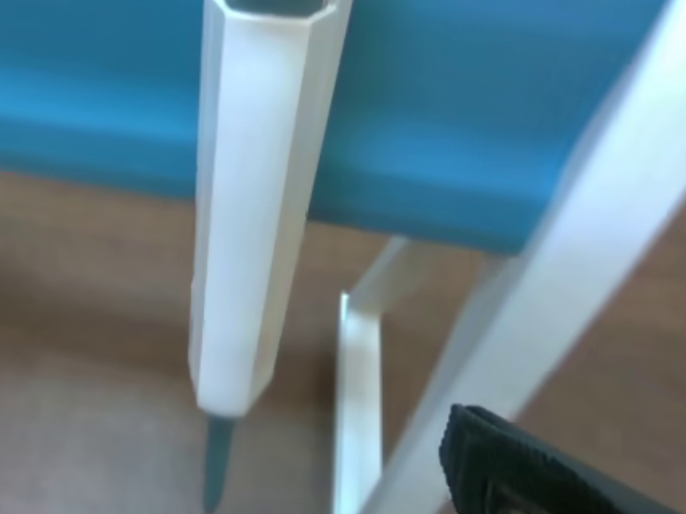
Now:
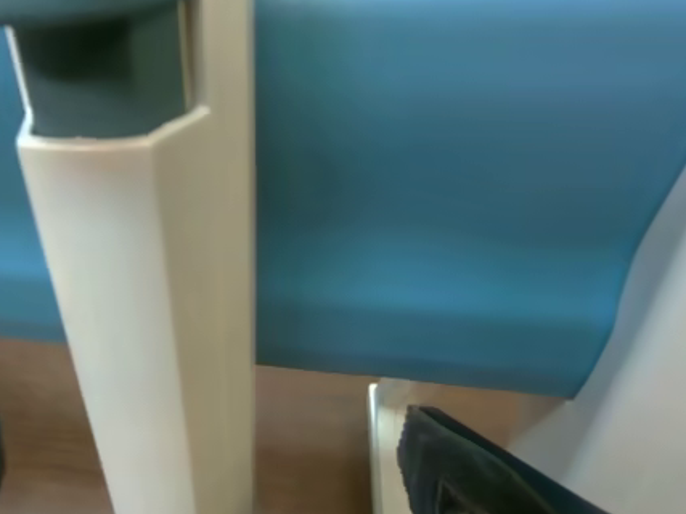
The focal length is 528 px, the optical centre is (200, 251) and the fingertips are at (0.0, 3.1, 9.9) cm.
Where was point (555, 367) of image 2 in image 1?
[505, 228]
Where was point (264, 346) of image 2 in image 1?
[314, 203]
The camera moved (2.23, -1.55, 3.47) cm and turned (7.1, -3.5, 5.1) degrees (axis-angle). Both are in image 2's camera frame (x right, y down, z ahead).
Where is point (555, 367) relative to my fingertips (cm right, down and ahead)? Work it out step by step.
In image 1: (505, 228)
Lens distortion: small
Corrected for the turn = (505, 228) rotated by (-7.1, 3.5, -5.1) degrees = (549, 264)
Parallax in y = 264 - 367 = -103 px
Pixels from centre = 264 - 251 = 13 px
Depth = (focal length × move down - pixels from centre × move ahead) / parallax = (528 × (-1.55) - 13 × 3.47) / (-103) = (-818.4 - 45.11) / (-103) = -863.51 / (-103) = 8.4 cm
Right of the camera = (x - centre x) × depth / focal length = (555 - 200) × 8.4 / 528 = 5.6 cm
Down from the camera = (y - centre y) × depth / focal length = (367 - 251) × 8.4 / 528 = 1.8 cm
From the fingertips = (right, down, depth) - fingertips = (5.6, 1.8, 8.4) - (0.0, 3.1, 9.9) = (5.6, -1.3, -1.5) cm
If I closed now, would that point be between the fingertips? no
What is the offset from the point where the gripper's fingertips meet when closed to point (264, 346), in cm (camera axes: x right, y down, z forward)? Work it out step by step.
In image 1: (314, 203)
Lens distortion: small
Corrected for the turn = (314, 203) rotated by (-7.1, 3.5, -5.1) degrees = (346, 257)
Parallax in y = 257 - 346 = -89 px
Pixels from centre = 257 - 251 = 6 px
Depth = (focal length × move down - pixels from centre × move ahead) / parallax = (528 × (-1.55) - 6 × 3.47) / (-89) = (-818.4 - 20.82) / (-89) = -839.22 / (-89) = 9.4 cm
Right of the camera = (x - centre x) × depth / focal length = (264 - 200) × 9.4 / 528 = 1.1 cm
Down from the camera = (y - centre y) × depth / focal length = (346 - 251) × 9.4 / 528 = 1.7 cm
From the fingertips = (right, down, depth) - fingertips = (1.1, 1.7, 9.4) - (0.0, 3.1, 9.9) = (1.1, -1.4, -0.5) cm
If I closed now, would that point be between the fingertips? maybe
